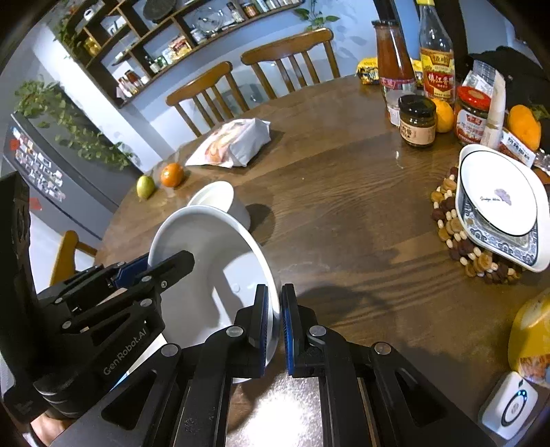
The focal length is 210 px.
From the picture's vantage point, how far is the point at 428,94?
0.236m

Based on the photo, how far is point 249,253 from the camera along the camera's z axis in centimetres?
15.6

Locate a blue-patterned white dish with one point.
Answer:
[529,254]

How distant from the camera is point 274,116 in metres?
0.466

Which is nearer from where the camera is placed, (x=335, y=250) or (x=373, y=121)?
(x=335, y=250)

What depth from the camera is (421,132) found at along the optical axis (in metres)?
0.217

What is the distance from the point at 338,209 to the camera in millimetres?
262

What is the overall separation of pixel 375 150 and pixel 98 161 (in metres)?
1.569

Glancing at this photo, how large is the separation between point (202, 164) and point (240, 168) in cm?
10.6

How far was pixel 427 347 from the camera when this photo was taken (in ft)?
0.462

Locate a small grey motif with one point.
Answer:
[499, 194]

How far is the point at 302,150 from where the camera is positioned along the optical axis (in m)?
0.352

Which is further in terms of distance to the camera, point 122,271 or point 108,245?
point 108,245

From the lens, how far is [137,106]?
1.081 metres

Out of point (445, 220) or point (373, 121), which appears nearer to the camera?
point (445, 220)

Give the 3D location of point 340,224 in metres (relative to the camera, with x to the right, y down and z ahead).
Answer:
(0.083, -0.013, 0.249)

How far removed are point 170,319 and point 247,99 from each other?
4.728 feet

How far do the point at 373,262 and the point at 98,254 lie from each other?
798mm

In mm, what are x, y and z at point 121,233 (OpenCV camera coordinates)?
(-458, -5, 523)
